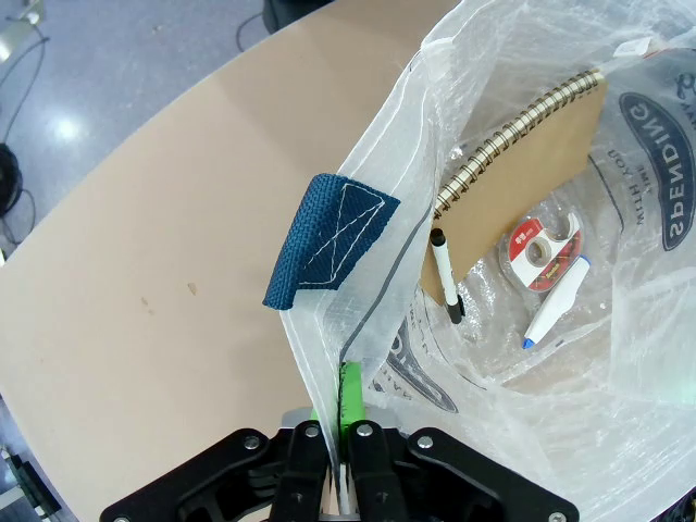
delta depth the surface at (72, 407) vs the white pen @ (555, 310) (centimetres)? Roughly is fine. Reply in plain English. The depth of the surface at (72, 407) exceeds that of the white pen @ (555, 310) by 6 centimetres.
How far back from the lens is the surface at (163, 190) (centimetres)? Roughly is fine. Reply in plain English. In this image, the depth of the surface at (163, 190) is roughly 38 centimetres.
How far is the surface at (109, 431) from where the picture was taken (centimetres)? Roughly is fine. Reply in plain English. The range from the camera to the surface at (109, 431) is 37 centimetres.
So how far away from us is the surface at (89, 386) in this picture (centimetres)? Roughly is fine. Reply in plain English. In camera coordinates, the surface at (89, 386) has a depth of 38 centimetres.
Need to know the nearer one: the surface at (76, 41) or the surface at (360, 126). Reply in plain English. Measured from the camera, the closer of the surface at (76, 41) and the surface at (360, 126) is the surface at (360, 126).
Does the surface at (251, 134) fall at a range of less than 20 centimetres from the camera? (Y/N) N
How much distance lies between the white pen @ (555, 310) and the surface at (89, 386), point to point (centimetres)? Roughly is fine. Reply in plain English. The real-world distance between the white pen @ (555, 310) and the surface at (89, 386) is approximately 50 centimetres.
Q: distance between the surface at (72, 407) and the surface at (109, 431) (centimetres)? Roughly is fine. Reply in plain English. The real-world distance between the surface at (72, 407) and the surface at (109, 431) is approximately 6 centimetres.
